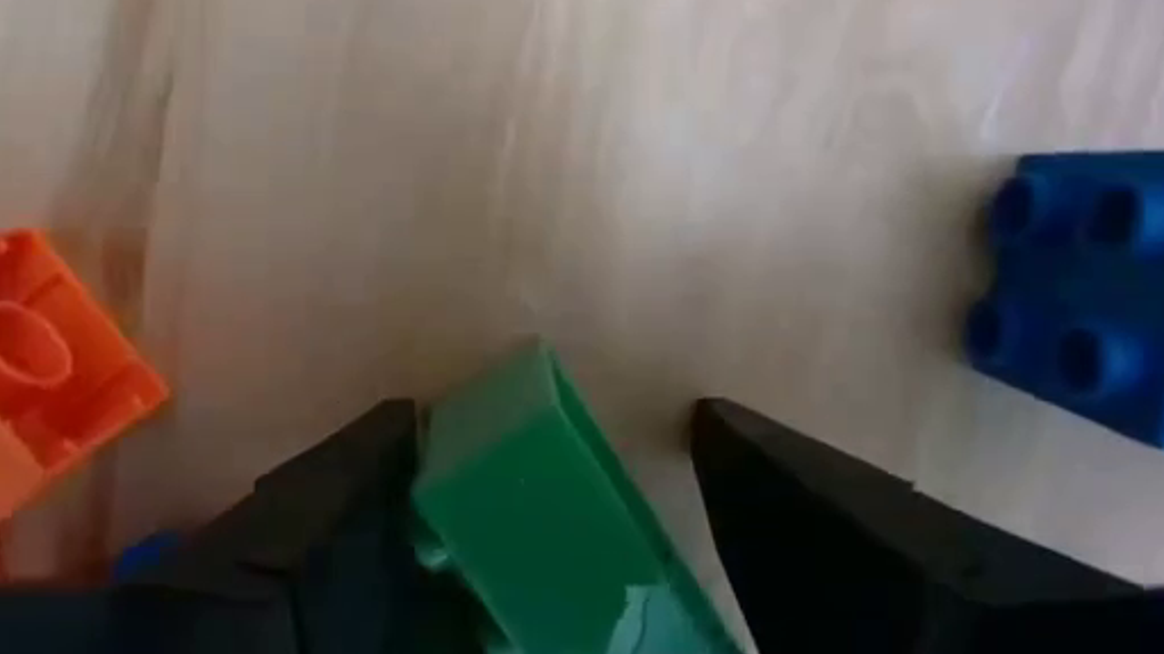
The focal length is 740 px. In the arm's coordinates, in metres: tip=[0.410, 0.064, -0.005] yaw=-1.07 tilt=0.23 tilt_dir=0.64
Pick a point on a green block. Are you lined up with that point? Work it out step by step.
Green block: at (536, 513)
Spot straight below the gripper: (562, 428)
Error right in the image ≈ -0.005 m
Error up in the image ≈ -0.001 m
Image right, in the arm's axes = (cos(yaw), sin(yaw)) = (cos(-1.07), sin(-1.07)) = (0.480, -0.877)
Image up, in the arm's axes = (-sin(yaw), cos(yaw)) = (0.877, 0.480)
Move = error right * image right + error up * image up = -0.005 * (0.480, -0.877) + (-0.001) * (0.877, 0.480) = (-0.003, 0.004) m
New position = tip + move = (0.410, 0.064) + (-0.003, 0.004) = (0.407, 0.068) m
Length of the move = sqrt((-0.003)^2 + 0.004^2) = 0.005 m
Lined up (within 0.02 m)? 0.005 < 0.02, so yes
